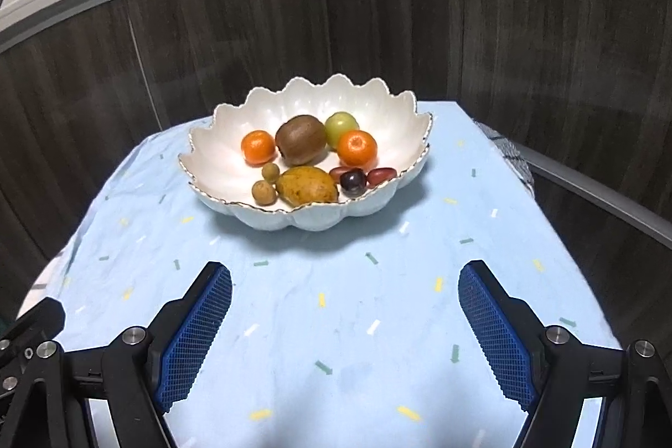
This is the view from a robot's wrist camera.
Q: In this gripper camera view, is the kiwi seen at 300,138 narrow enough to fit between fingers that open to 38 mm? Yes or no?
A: No
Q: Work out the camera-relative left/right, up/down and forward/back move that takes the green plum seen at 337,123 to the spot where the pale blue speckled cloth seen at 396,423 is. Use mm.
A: right 42, down 223, back 244
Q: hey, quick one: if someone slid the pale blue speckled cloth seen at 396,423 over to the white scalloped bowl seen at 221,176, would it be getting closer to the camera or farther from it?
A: farther
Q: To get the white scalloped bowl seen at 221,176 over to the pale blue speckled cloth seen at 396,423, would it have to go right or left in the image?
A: right
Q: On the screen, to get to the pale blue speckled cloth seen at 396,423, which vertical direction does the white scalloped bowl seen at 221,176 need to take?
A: down
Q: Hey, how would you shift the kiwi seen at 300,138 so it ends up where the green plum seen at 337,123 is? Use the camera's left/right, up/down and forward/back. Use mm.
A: right 43, up 21, forward 26
